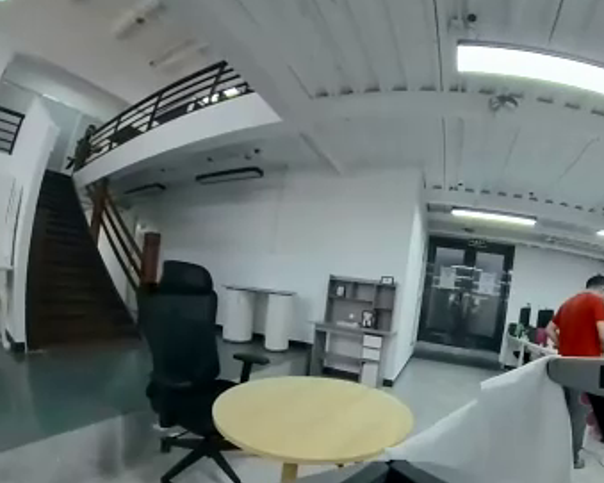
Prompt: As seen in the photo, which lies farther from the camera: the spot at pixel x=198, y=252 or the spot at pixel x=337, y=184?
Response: Between the spot at pixel x=198, y=252 and the spot at pixel x=337, y=184, the more distant from the lens is the spot at pixel x=198, y=252.

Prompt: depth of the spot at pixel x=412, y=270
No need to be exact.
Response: From the lens, the spot at pixel x=412, y=270 is about 3.4 meters away.

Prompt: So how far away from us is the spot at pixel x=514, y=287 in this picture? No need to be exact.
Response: Seen from the camera, the spot at pixel x=514, y=287 lies at a depth of 3.9 meters.

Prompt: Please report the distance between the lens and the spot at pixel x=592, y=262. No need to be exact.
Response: From the lens, the spot at pixel x=592, y=262 is about 3.2 meters away.

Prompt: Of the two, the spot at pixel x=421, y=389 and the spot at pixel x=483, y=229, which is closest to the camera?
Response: When the spot at pixel x=421, y=389 and the spot at pixel x=483, y=229 are compared by distance to the camera, the closer is the spot at pixel x=421, y=389.

